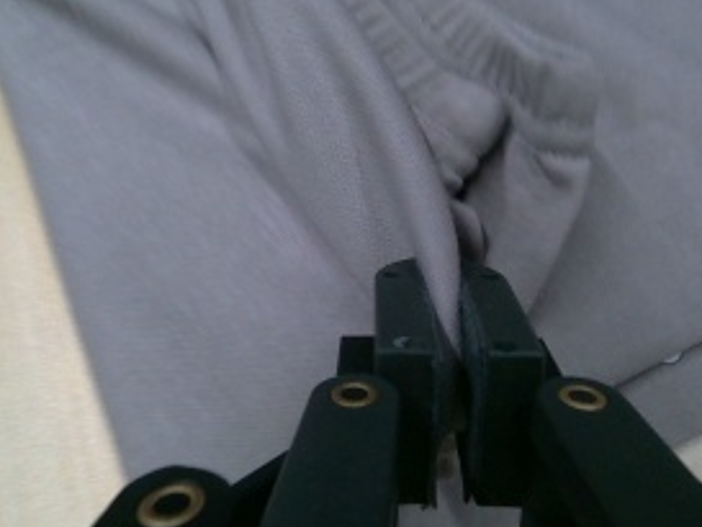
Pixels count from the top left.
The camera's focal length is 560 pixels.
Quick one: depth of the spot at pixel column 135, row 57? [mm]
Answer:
165 mm
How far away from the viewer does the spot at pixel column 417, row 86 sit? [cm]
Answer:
13.1 cm
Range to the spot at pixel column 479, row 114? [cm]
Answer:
12.0 cm
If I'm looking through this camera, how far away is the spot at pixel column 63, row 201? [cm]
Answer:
14.3 cm
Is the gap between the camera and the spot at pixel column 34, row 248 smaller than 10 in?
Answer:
yes
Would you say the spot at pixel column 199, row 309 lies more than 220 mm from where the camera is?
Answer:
no
